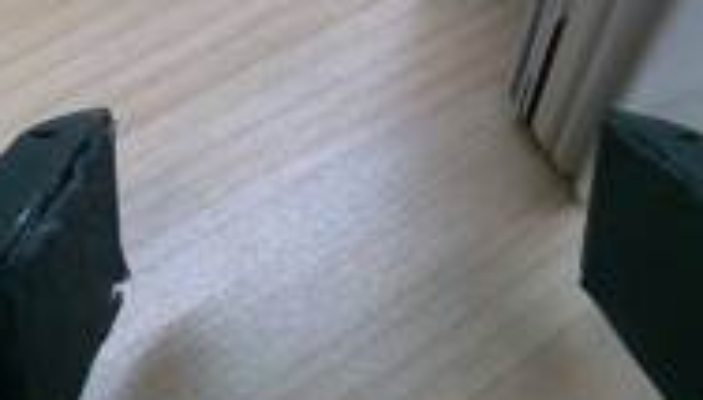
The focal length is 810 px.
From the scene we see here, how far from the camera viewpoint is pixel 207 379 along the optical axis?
114mm

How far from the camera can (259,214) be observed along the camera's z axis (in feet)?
0.417

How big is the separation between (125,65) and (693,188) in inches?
3.89

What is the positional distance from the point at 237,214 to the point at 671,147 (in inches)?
2.58

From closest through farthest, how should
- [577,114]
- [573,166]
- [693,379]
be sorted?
[693,379], [577,114], [573,166]

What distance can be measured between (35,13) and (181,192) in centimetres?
5.1

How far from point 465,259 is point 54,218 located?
0.067 meters

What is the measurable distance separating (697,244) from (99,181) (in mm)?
61

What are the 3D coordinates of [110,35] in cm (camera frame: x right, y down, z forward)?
(-4.5, -3.0, 14.5)

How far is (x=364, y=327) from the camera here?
0.119m

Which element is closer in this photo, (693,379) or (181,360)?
(693,379)

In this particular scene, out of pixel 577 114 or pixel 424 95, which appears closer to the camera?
pixel 577 114

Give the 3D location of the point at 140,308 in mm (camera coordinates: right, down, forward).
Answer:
(-31, 16, 119)

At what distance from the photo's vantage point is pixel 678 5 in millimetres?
96

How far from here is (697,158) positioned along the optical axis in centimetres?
8.3

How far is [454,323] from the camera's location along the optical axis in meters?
0.119

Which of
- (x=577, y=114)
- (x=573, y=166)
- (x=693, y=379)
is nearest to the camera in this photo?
(x=693, y=379)

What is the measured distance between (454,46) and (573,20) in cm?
3.9

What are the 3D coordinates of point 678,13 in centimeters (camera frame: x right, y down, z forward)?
(3.9, -2.2, 9.8)

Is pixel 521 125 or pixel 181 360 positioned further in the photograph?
pixel 521 125

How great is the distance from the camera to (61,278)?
3.05 inches

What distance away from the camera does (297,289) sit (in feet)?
0.398

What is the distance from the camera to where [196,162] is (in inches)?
5.19
